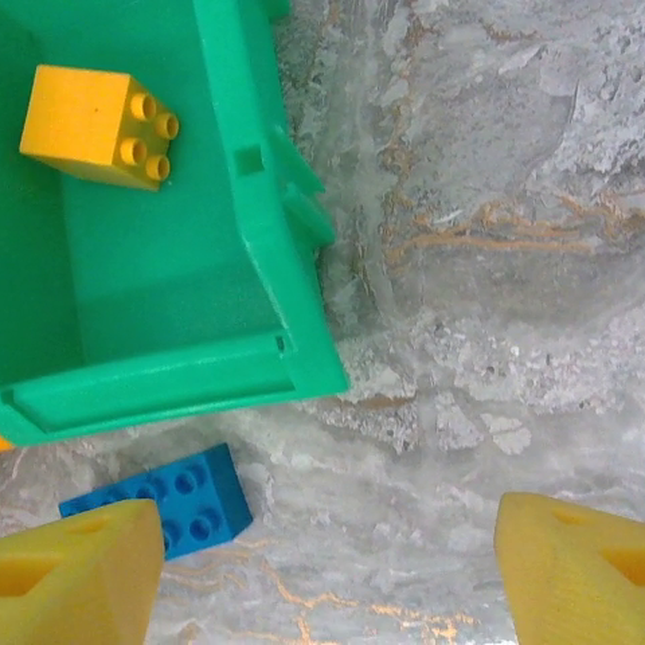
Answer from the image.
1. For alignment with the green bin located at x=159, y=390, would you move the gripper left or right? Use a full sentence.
The green bin is positioned to the gripper's left.
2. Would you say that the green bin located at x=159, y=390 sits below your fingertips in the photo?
No.
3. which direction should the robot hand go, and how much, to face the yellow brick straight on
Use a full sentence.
In its own frame, the gripper should go toward the yellow brick by 7.9 centimetres to the left and 5.7 centimetres up.
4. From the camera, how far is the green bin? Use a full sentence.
Judging by eye, the green bin is 16.6 centimetres from the camera.
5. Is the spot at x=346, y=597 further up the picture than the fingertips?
No.
